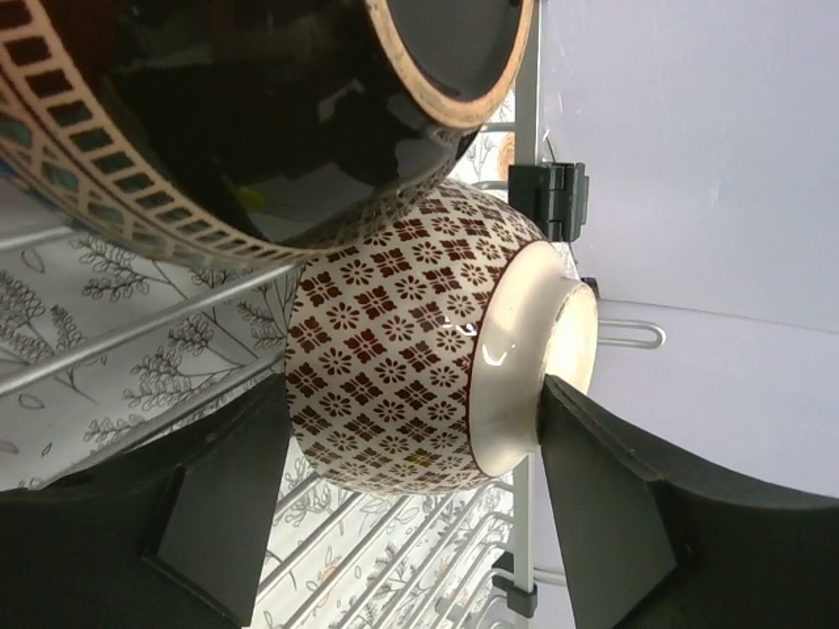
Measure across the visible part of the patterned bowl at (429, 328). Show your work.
Physical size ≈ 9.3 cm
Edges: (295, 433), (571, 271)
Size in the image = sqrt((571 - 295)^2 + (433 - 271)^2) = 320 px
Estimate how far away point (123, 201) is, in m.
0.08
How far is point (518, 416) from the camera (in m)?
0.14
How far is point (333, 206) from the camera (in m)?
0.08
